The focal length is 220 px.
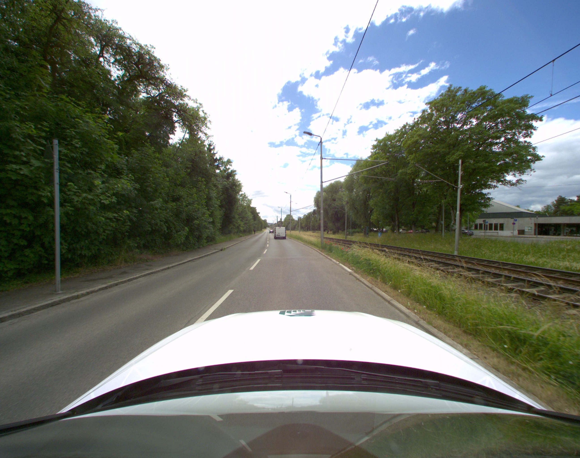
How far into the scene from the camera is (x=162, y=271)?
852cm

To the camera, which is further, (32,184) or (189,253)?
(189,253)

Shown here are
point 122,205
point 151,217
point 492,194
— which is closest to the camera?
point 122,205

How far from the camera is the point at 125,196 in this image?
9.22 m

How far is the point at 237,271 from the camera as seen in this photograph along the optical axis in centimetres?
814

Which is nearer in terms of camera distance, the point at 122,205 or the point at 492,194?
the point at 122,205

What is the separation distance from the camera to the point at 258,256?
505 inches

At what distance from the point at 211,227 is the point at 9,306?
1597cm

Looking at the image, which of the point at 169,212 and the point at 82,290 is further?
the point at 169,212

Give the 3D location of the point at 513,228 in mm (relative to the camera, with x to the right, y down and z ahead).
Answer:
(53861, 224, 53183)

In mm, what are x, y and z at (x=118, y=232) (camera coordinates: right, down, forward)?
(-7406, 207, 9160)

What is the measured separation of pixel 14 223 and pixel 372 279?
9406 mm

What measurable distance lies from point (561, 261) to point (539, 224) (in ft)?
192

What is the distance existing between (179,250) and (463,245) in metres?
23.9

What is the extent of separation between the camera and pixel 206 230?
17.2 metres

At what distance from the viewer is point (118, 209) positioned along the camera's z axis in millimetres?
8634

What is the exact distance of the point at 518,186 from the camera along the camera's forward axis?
1818 cm

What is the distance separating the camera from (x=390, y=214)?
34.3 meters

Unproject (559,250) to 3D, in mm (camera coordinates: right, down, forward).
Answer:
(16798, 1392, 13720)

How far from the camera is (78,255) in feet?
23.2

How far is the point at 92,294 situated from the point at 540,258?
69.4 ft

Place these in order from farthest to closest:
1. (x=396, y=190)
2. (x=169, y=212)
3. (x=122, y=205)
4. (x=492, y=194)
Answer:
(x=396, y=190)
(x=492, y=194)
(x=169, y=212)
(x=122, y=205)

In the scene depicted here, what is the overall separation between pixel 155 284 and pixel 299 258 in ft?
22.1
